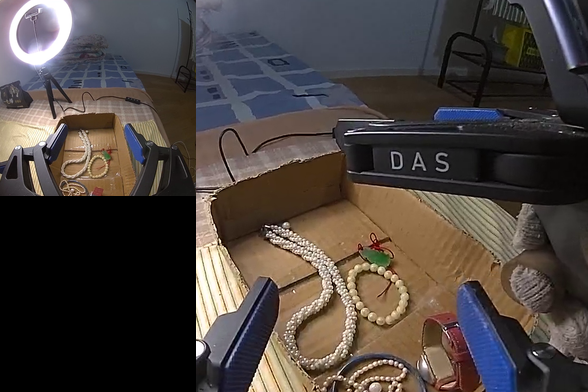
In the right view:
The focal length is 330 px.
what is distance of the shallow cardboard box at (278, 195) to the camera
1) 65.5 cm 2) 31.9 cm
2
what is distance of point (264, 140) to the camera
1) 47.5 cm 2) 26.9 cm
1
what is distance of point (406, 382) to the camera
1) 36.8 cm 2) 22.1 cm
2
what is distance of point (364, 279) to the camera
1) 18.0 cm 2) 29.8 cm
2
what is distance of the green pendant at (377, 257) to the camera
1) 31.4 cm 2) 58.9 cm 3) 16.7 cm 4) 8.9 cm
1
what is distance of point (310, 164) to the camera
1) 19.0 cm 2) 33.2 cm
2
